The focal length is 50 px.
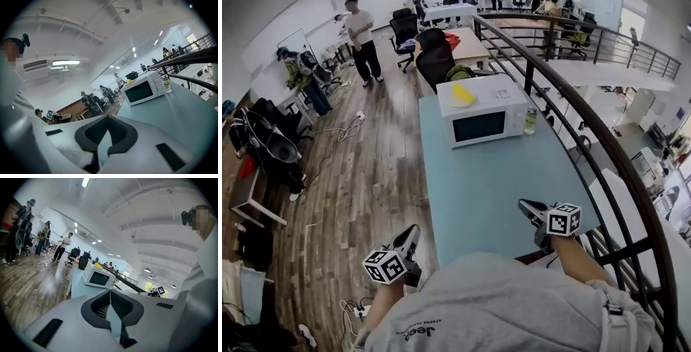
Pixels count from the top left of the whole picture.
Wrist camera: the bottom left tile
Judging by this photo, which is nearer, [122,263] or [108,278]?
[108,278]

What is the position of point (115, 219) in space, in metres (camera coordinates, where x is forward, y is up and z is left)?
(2.203, 2.444, -0.357)

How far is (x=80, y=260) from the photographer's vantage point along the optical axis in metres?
1.100

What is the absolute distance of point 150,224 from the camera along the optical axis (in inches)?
59.18

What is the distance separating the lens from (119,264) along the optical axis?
17.854 ft

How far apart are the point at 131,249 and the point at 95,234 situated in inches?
129.50

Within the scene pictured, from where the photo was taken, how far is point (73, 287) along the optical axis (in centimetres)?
43.1

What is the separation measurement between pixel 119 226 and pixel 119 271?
3.899m

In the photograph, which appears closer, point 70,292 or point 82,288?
point 82,288

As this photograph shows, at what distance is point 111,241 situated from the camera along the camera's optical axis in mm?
2821

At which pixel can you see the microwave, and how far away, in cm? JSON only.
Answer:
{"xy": [99, 278], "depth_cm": 66.8}

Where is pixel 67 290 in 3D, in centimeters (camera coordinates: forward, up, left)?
(92.4, -59.4, 96.4)

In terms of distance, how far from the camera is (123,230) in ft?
9.206

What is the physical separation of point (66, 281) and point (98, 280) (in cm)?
143.0

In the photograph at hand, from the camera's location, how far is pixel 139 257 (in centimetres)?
487.5

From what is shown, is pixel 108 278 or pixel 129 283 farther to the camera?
pixel 129 283

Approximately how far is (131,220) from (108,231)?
52.96 inches

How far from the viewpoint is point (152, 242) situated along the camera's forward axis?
2.460 meters
